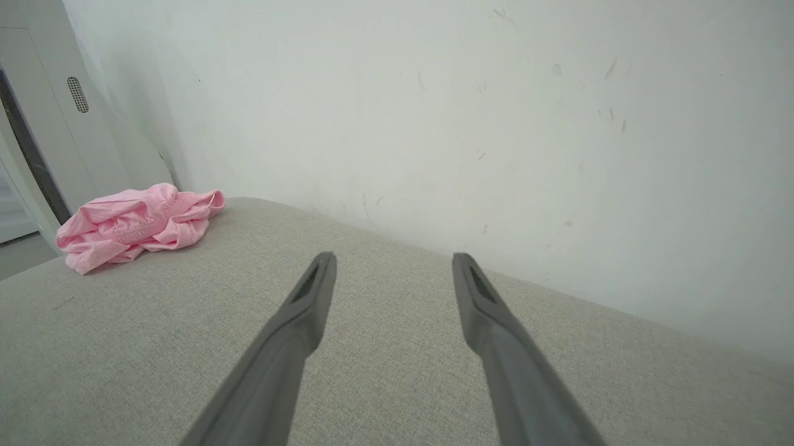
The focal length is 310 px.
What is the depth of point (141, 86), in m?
0.952
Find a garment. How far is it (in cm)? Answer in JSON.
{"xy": [152, 218], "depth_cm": 40.0}
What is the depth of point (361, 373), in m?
0.249
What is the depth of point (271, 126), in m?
0.724
